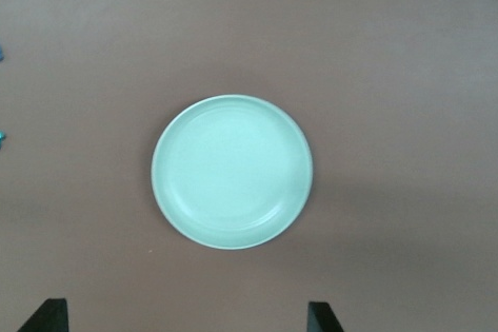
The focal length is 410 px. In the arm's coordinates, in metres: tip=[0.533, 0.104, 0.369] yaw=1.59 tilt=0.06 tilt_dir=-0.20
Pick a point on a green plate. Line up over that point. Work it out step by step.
Green plate: at (233, 157)
Where the gripper would land: (211, 157)
Offset right in the picture ≈ 0.029 m
Offset up in the picture ≈ -0.001 m
Picture right, in the arm's axes = (cos(yaw), sin(yaw)) = (cos(1.59), sin(1.59)) = (-0.019, 1.000)
Picture up, in the arm's axes = (-sin(yaw), cos(yaw)) = (-1.000, -0.019)
Move = offset right × picture right + offset up × picture up = 0.029 × (-0.019, 1.000) + (-0.001) × (-1.000, -0.019) = (0.000, 0.029) m
Target = tip + move = (0.533, 0.104) + (0.000, 0.029) = (0.533, 0.133) m
Distance to move = √(0.000² + 0.029²) = 0.029 m
Lined up before moving (within 0.02 m)? 0.029 ≥ 0.02, so no
